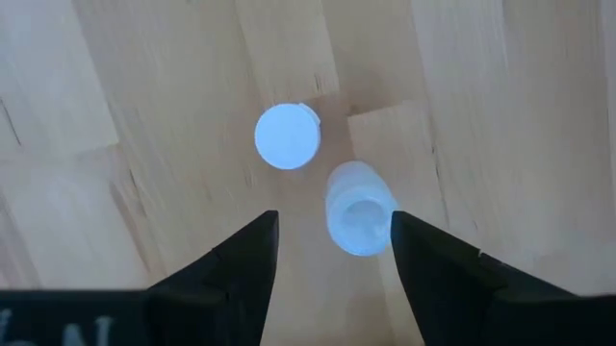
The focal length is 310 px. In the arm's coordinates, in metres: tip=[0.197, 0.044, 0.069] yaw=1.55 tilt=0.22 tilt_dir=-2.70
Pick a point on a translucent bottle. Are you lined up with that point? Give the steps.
Translucent bottle: at (358, 209)
Going straight down, the gripper lands at: (337, 206)
Gap right in the image ~ 0.009 m
Gap up in the image ~ -0.001 m
Image right, in the arm's axes = (cos(yaw), sin(yaw)) = (cos(1.55), sin(1.55)) = (0.021, 1.000)
Image up, in the arm's axes = (-sin(yaw), cos(yaw)) = (-1.000, 0.021)
Move = gap right * image right + gap up * image up = 0.009 * (0.021, 1.000) + (-0.001) * (-1.000, 0.021) = (0.001, 0.009) m
Target = tip + move = (0.197, 0.044) + (0.001, 0.009) = (0.198, 0.053) m
Length of the move = sqrt(0.001**2 + 0.009**2) = 0.009 m
Lined up (within 0.02 m)? 0.009 < 0.02, so yes
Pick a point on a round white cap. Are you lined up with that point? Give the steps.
Round white cap: at (287, 135)
Going straight down, the gripper lands at: (337, 206)
Gap right in the image ~ -0.020 m
Gap up in the image ~ 0.030 m
Image right, in the arm's axes = (cos(yaw), sin(yaw)) = (cos(1.55), sin(1.55)) = (0.021, 1.000)
Image up, in the arm's axes = (-sin(yaw), cos(yaw)) = (-1.000, 0.021)
Move = gap right * image right + gap up * image up = -0.020 * (0.021, 1.000) + 0.030 * (-1.000, 0.021) = (-0.030, -0.019) m
Target = tip + move = (0.197, 0.044) + (-0.030, -0.019) = (0.167, 0.025) m
Length of the move = sqrt((-0.030)**2 + (-0.019)**2) = 0.036 m
Lined up (within 0.02 m)? 0.036 >= 0.02, so no
